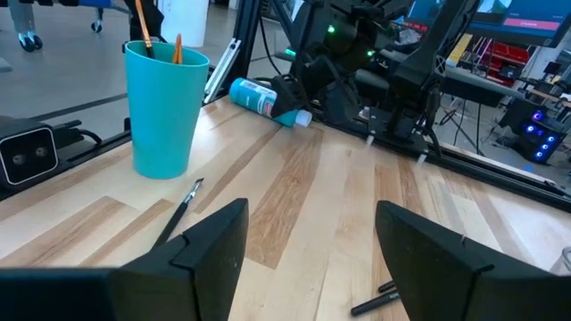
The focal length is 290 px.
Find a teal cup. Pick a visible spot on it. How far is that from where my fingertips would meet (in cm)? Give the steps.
Where the fingertips would meet: pixel (313, 211), depth ≈ 10.9 cm
Teal cup: pixel (165, 84), depth ≈ 25.9 cm
Ahead = object depth - fingertip depth = 25.9 - 10.9 = 15.0 cm
Right of the fingertips ≈ -11.8 cm
Down from the fingertips ≈ -8.8 cm
Straight-line distance = √(ahead² + right² + down²) = √(15.0² + (-11.8)² + (-8.8)²) = 21.0 cm
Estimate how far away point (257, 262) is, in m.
0.257
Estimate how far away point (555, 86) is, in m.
4.176
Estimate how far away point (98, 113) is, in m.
1.993
